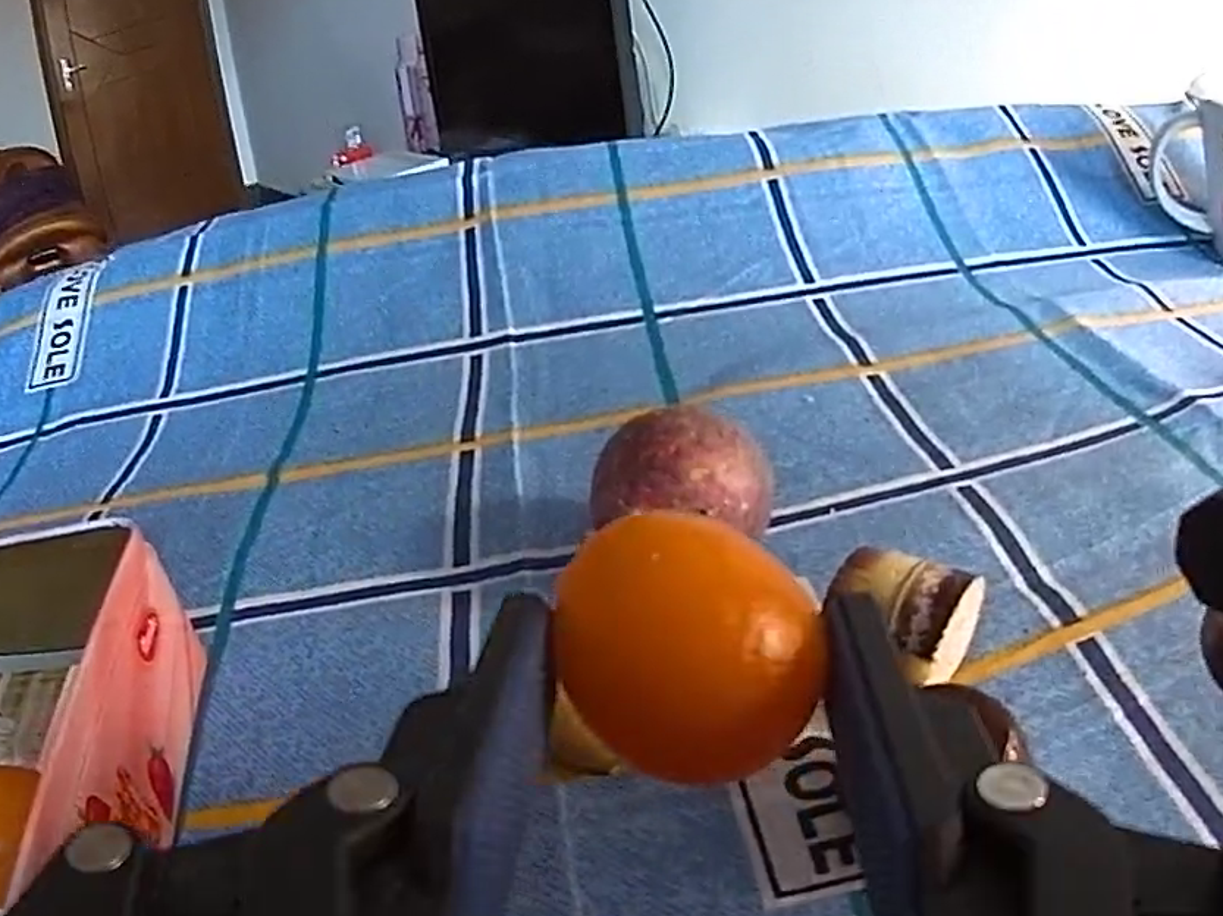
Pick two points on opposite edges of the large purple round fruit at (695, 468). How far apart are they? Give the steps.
True span ≈ 4.6 cm
Endpoints: (596, 464), (769, 472)
Span in pixels = √((769 − 596)² + (472 − 464)²) = 173 px
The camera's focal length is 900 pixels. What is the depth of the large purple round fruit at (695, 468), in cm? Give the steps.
Depth = focal length × true span ÷ span in pixels = 900 × 4.6 ÷ 173 = 23.9 cm
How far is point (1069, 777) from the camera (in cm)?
17.1
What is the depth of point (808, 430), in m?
0.312
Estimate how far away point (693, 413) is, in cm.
24.0
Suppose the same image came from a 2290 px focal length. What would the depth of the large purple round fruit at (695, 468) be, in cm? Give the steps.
Depth = focal length × true span ÷ span in pixels = 2290 × 4.6 ÷ 173 = 60.9 cm
